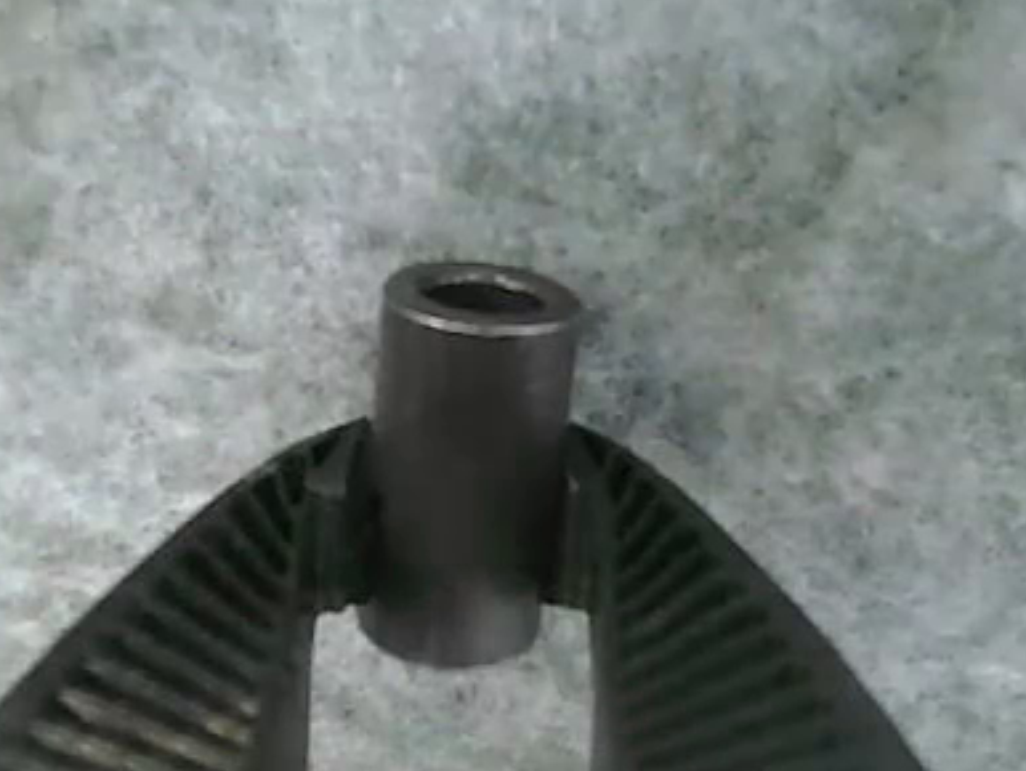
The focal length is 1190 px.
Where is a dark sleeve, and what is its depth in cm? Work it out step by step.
Pixel: (469, 424)
Edge pixels: (446, 668), (487, 264)
Span in pixels = √((487 − 446)² + (668 − 264)²) = 406 px
True span ≈ 3.9 cm
Depth = focal length × true span ÷ span in pixels = 1190 × 3.9 ÷ 406 = 11.4 cm
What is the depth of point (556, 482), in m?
0.115
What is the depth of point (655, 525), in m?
0.110
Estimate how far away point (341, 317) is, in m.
0.127
